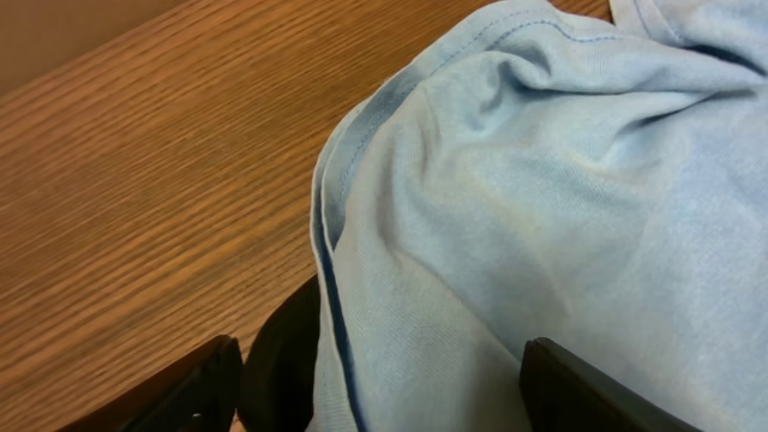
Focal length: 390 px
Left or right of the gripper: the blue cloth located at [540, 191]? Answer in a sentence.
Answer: I'm going with right.
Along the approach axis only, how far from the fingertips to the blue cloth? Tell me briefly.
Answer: 45 millimetres forward.
